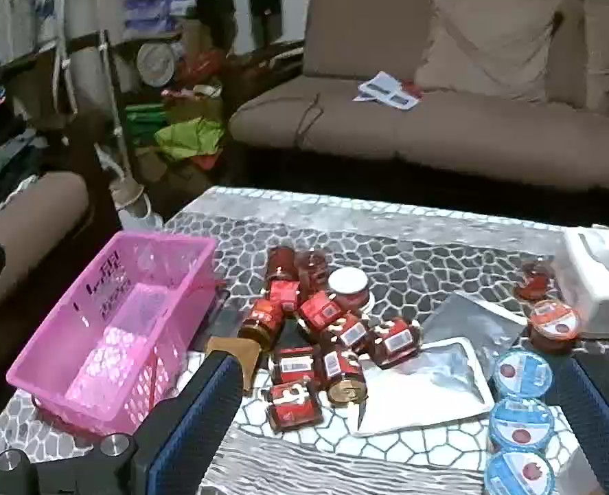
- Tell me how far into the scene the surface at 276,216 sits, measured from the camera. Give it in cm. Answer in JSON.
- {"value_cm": 87.6}
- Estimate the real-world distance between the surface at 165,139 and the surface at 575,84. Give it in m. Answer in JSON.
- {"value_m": 1.730}
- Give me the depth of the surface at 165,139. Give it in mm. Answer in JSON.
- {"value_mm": 1838}
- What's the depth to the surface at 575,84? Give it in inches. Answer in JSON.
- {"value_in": 49.8}
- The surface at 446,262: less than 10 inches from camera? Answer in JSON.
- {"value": false}
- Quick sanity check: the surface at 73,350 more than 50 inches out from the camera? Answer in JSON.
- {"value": false}
